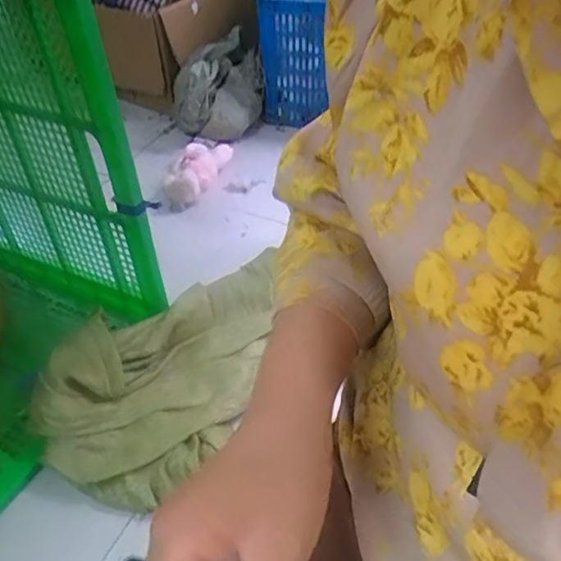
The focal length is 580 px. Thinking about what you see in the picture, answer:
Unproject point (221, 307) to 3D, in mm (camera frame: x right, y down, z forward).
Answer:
(-116, 52, 1140)

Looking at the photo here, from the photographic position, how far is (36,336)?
116.1 centimetres

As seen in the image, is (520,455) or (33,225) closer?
(520,455)

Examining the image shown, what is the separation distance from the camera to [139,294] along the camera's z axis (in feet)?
3.678

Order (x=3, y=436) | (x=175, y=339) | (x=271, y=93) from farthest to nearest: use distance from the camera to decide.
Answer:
(x=271, y=93) → (x=175, y=339) → (x=3, y=436)

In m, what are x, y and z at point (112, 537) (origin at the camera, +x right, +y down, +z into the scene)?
(-0.244, 0.374, 0.851)

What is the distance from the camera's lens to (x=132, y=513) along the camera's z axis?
0.879 metres

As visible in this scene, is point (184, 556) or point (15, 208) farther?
point (15, 208)

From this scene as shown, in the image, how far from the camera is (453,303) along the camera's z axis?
0.737 ft

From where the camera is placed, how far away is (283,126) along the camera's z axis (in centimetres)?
168.9

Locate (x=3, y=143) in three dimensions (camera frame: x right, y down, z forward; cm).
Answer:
(-48.2, -23.9, 101.8)

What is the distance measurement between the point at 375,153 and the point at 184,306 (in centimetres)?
89.4

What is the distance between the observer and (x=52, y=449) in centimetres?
90.8

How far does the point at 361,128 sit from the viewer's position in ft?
0.853

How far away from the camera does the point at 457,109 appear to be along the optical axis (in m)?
0.227

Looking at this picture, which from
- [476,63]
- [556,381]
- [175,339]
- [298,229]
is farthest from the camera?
[175,339]

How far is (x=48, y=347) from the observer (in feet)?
3.743

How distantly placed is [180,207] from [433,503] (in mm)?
1220

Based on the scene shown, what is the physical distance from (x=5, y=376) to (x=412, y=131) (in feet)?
3.261

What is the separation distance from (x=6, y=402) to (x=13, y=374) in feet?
0.218

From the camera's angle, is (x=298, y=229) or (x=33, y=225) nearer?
(x=298, y=229)

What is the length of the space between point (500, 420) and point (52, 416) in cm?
85.2
